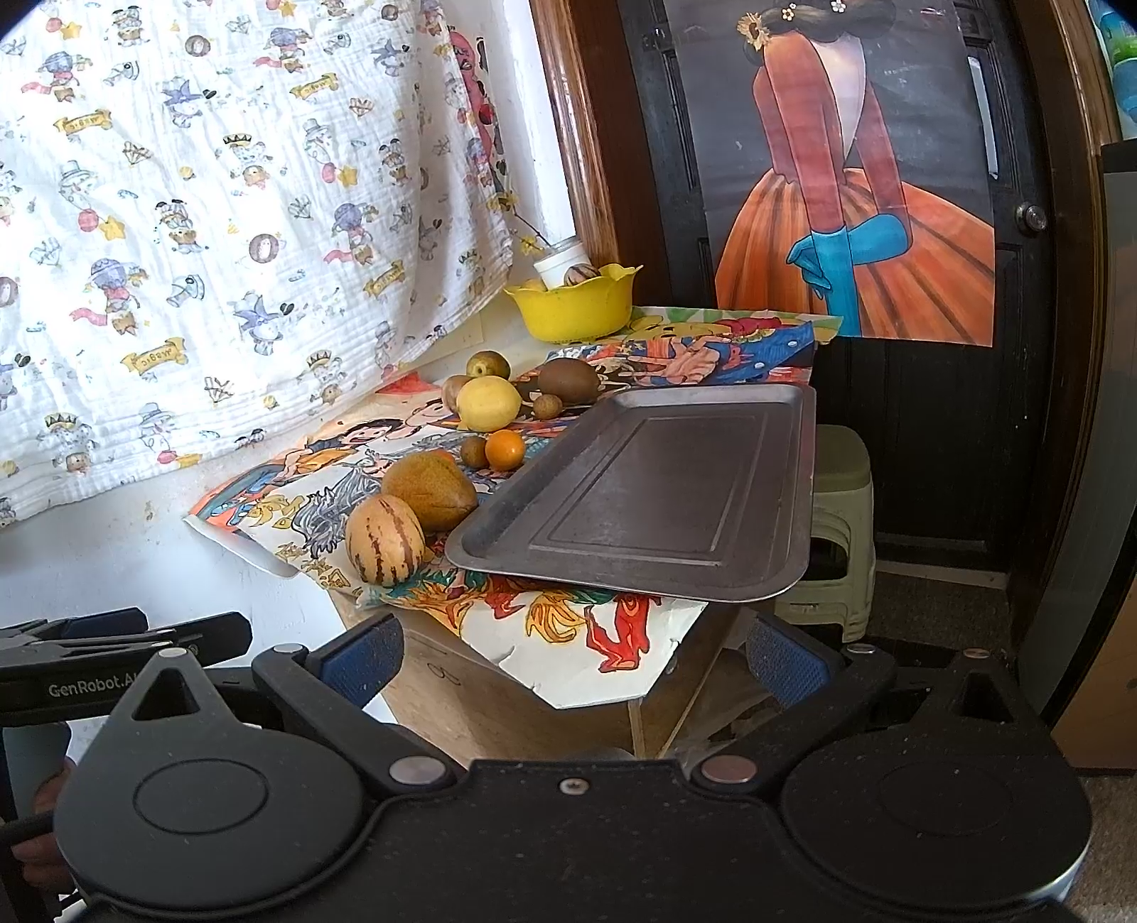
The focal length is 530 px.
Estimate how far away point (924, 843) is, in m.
0.04
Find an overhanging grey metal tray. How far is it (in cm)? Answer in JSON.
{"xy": [673, 491], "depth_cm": 34.7}
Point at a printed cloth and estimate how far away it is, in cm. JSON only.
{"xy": [250, 206], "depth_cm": 43.3}
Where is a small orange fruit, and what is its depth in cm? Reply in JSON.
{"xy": [503, 446], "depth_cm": 41.7}
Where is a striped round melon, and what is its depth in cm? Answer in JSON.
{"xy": [384, 533], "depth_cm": 28.8}
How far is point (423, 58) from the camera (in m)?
0.57
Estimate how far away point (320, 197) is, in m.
0.50
